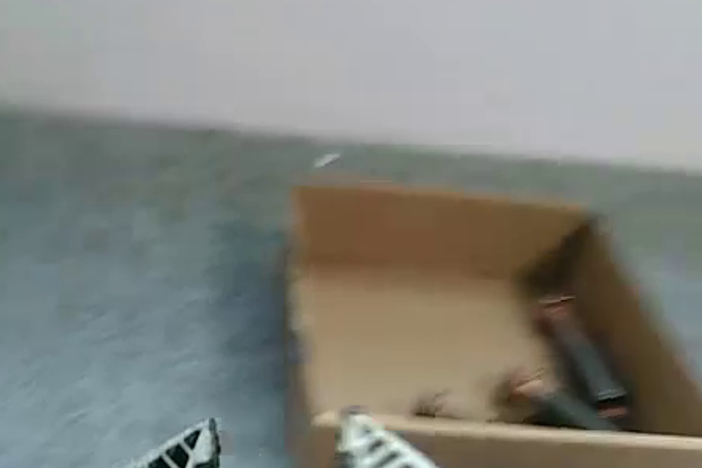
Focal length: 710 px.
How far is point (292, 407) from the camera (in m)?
0.28
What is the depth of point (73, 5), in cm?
42.9
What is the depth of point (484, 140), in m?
0.49
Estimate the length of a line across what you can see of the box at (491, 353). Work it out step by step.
True span ≈ 15.7 cm
Edges: (292, 334), (689, 373)
Apparent span = √((689 − 292)² + (373 − 334)²) = 399 px
